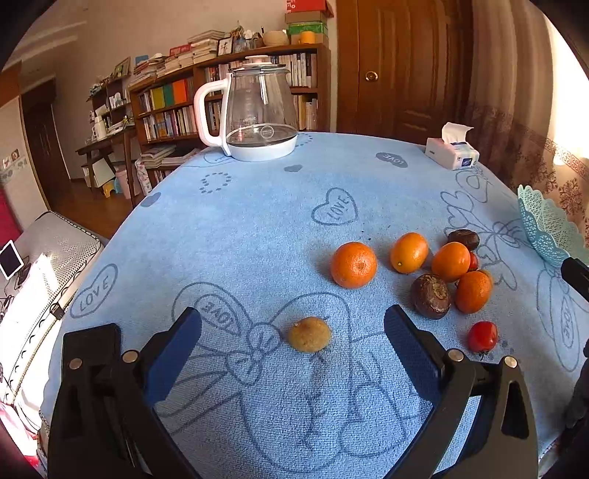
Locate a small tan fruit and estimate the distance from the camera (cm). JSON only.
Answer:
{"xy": [308, 334], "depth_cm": 14.0}

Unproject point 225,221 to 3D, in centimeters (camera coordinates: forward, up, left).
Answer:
(26.0, 2.5, 8.0)

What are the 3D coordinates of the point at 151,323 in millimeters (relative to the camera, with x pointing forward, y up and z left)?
(157, -68, 119)

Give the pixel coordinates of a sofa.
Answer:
(44,265)

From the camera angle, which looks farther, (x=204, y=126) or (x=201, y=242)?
(x=204, y=126)

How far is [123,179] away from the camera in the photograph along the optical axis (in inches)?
71.52

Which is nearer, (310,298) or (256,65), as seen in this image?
(310,298)

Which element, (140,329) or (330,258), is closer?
(140,329)

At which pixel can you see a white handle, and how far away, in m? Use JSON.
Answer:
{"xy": [201, 114], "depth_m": 0.345}

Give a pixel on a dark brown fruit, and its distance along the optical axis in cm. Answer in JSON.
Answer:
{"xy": [431, 296], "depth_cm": 15.5}

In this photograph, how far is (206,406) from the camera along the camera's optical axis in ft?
0.37

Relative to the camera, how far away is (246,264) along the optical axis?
0.21 metres

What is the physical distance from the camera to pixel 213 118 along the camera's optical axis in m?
1.32

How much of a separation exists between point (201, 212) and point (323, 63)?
45.82 inches

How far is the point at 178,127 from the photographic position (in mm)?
1433

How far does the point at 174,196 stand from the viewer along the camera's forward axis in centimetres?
30.2

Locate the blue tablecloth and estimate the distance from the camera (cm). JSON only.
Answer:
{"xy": [258, 236], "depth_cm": 24.2}

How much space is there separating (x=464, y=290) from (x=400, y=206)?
0.16 meters

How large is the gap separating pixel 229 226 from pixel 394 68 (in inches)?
54.06

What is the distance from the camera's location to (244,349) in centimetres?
14.9

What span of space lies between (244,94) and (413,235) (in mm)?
362

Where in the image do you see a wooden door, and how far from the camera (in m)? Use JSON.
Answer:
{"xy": [401, 66], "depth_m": 0.902}

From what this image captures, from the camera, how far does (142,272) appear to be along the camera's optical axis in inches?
7.76
